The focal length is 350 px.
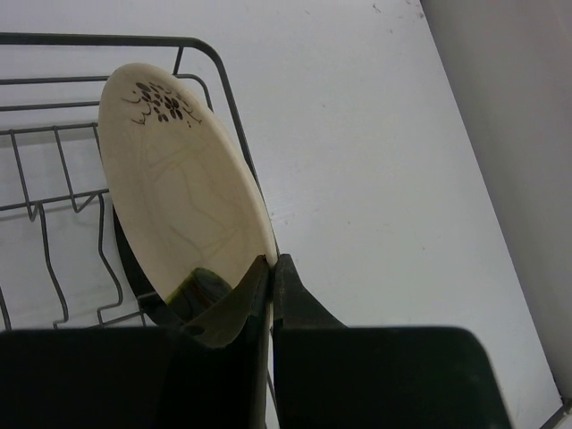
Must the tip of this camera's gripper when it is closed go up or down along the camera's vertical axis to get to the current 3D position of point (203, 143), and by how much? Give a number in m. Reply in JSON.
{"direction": "up", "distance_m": 0.051}

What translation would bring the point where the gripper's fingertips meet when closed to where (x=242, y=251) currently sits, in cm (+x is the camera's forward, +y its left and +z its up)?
(1.5, 1.6, 0.3)

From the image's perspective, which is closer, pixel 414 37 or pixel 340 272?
pixel 340 272

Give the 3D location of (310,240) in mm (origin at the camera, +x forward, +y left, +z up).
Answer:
(408, -26, -27)

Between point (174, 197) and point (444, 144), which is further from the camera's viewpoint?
point (444, 144)

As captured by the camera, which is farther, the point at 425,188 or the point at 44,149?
the point at 425,188

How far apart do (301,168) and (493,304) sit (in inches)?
14.16

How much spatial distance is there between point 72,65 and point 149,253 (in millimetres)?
233

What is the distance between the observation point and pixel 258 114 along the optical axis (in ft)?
1.35

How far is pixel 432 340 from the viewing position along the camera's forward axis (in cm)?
3.2

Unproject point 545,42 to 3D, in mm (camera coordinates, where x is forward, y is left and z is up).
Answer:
(494, -365, 247)

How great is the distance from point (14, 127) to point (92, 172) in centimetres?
7.1

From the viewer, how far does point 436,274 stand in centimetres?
48.2

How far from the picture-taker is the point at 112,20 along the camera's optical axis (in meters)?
0.36

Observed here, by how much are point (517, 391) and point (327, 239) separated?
0.38 metres

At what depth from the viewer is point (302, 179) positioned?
1.377 feet

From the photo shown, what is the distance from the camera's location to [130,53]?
359 millimetres

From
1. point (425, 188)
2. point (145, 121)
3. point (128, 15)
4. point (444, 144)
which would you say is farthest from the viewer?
point (444, 144)

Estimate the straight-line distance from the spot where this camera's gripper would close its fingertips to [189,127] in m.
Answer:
0.07

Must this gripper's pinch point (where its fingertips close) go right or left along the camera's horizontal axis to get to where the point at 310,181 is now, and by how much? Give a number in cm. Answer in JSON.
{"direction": "right", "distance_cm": 3.2}

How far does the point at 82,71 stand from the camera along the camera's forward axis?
1.103 ft

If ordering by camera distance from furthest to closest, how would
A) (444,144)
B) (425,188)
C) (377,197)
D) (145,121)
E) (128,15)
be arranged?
(444,144)
(425,188)
(377,197)
(128,15)
(145,121)

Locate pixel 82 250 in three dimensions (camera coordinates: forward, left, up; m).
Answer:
(0.307, 0.180, -0.030)

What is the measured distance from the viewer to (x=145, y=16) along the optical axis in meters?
0.38

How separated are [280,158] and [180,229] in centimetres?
23.5

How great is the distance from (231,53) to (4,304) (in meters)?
0.33

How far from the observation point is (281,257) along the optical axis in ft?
0.45
